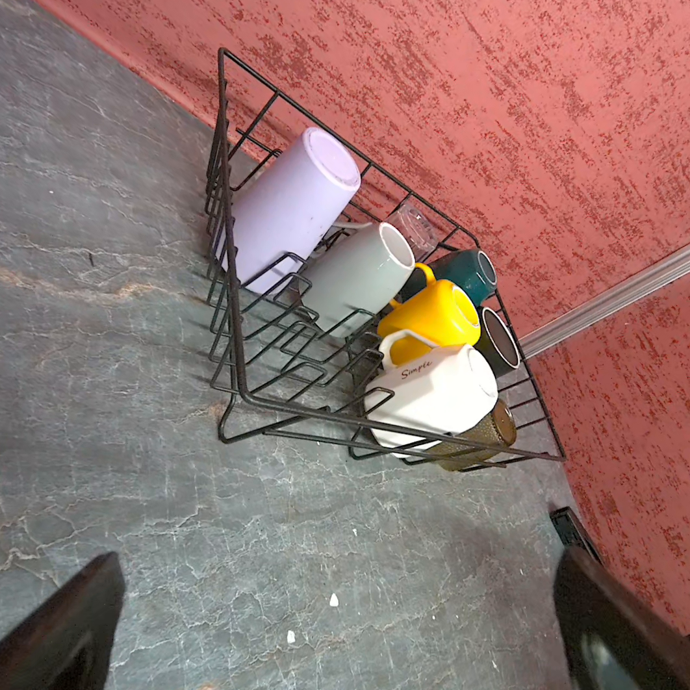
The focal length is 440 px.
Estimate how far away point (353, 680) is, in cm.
32.8
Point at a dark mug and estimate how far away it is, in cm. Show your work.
Position in the image: (496, 345)
Endpoints: (479, 319), (514, 370)
Size in the image = sqrt((514 - 479)^2 + (370 - 319)^2) = 62 px
True size ≈ 7.0 cm
Depth = focal length * true size / size in the image = 440 * 7.0 / 62 = 49.7 cm
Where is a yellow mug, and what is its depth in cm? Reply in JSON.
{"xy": [440, 313], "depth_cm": 47.4}
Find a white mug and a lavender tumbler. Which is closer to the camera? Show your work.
White mug: pixel (444, 386), depth ≈ 39.1 cm
Lavender tumbler: pixel (288, 204), depth ≈ 35.6 cm
Comparison: 35.6 < 39.1
Closer: lavender tumbler
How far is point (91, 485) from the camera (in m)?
0.268
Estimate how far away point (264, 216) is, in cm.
36.7
